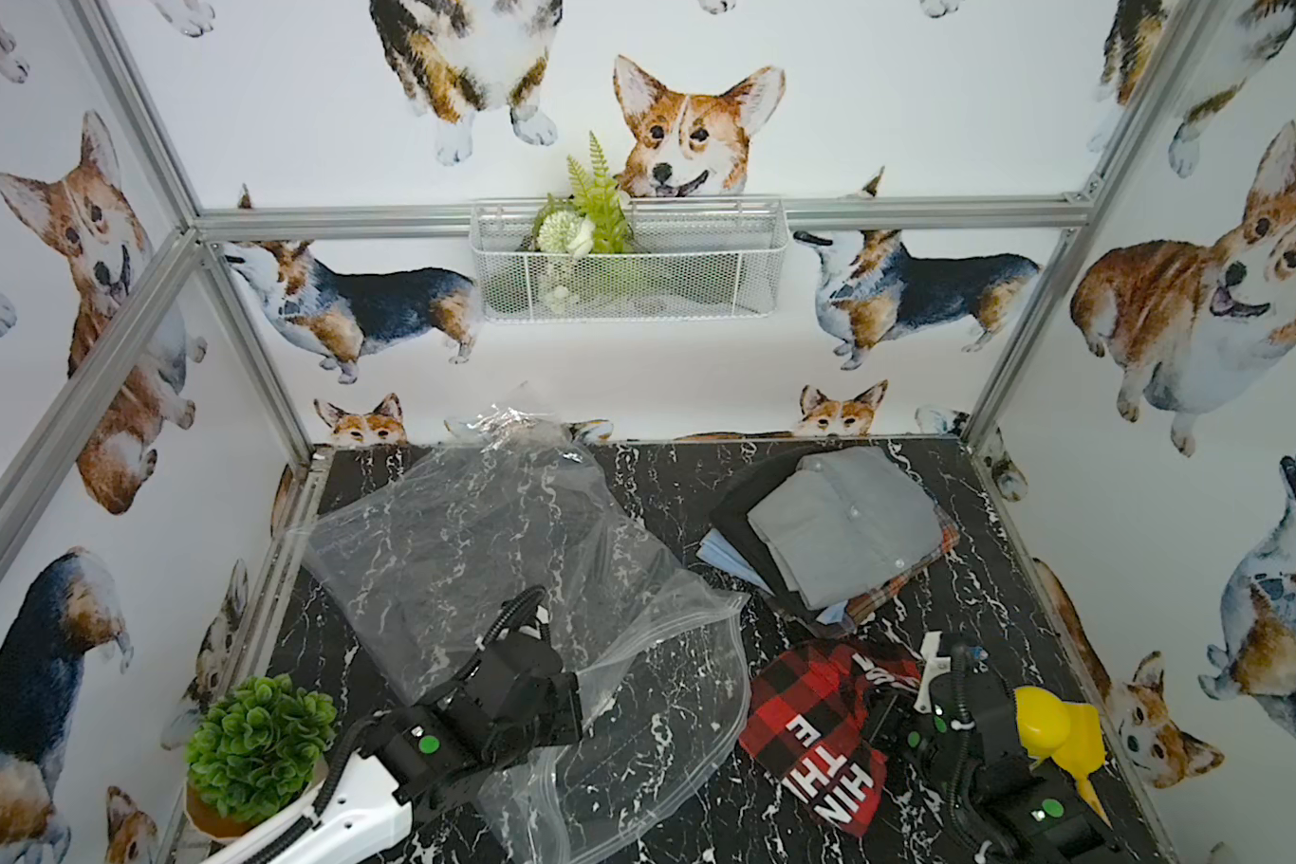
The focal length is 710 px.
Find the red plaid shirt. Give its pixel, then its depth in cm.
(861, 608), 101.2 cm
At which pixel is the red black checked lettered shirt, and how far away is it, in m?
(803, 720), 0.880 m
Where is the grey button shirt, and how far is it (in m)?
(836, 526), 0.966 m
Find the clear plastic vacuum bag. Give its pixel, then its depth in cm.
(432, 541), 111.6 cm
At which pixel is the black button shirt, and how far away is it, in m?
(724, 480), 1.196 m
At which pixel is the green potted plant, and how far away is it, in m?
(260, 748), 0.729 m
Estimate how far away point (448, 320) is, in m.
1.085
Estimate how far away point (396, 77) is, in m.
0.830
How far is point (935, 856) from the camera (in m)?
0.816
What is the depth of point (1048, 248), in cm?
102.3
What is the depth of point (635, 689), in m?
0.949
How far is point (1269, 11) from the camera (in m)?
0.720
